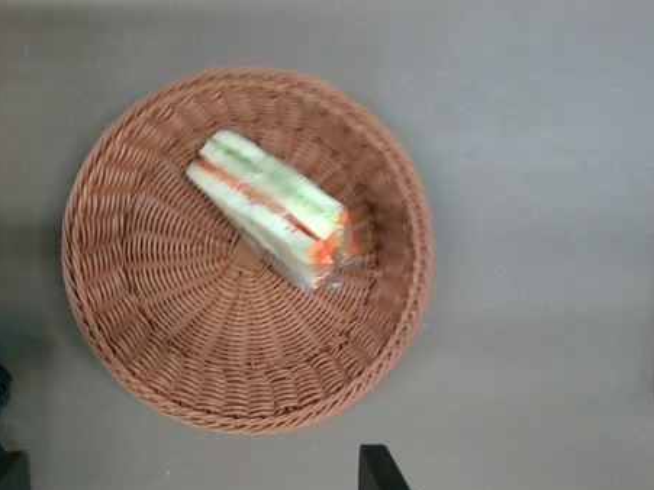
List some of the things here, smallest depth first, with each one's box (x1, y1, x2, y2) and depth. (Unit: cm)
wrapped sandwich: [187, 130, 352, 288], 37.0 cm
brown wicker basket: [62, 68, 434, 433], 48.9 cm

